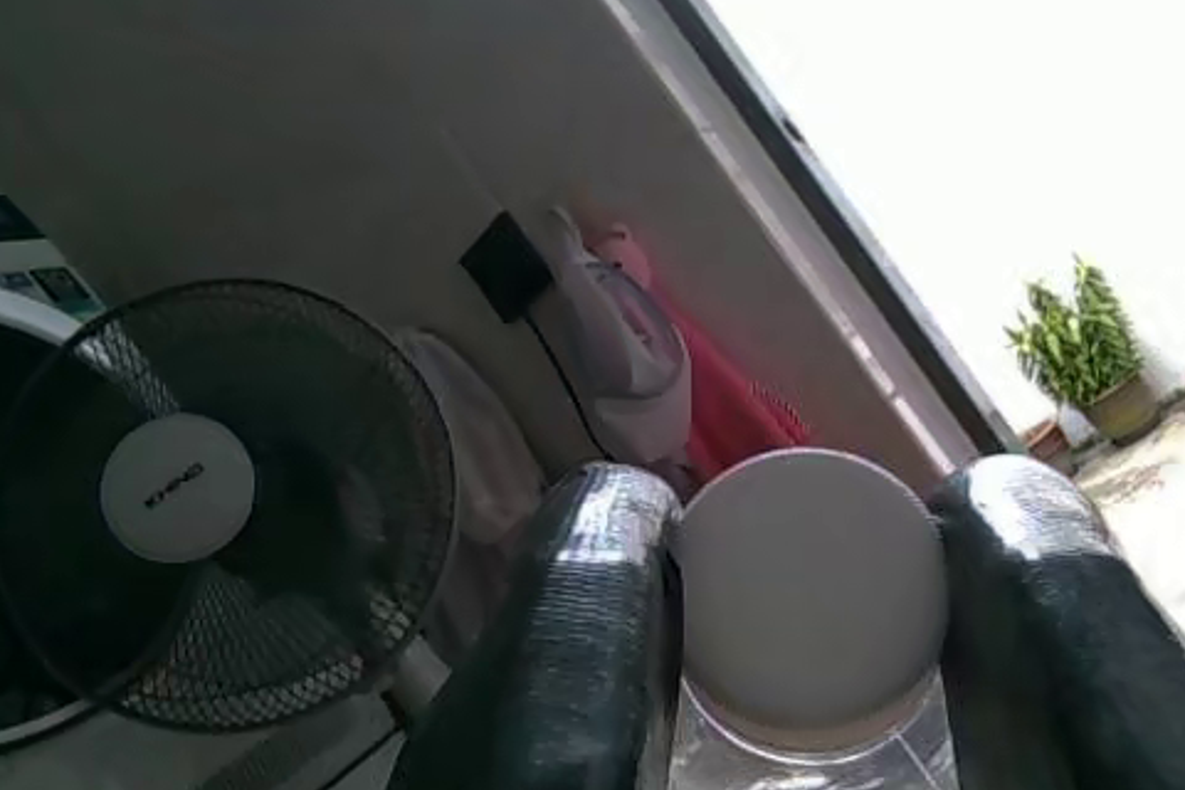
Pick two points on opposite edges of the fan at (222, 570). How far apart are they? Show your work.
Physical size ≈ 34.6 cm
Edges: (222, 282), (222, 729)
Apparent size = 729 - 282 = 447 px
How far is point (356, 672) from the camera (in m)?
0.782
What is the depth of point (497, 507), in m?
1.022
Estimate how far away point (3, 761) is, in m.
0.894
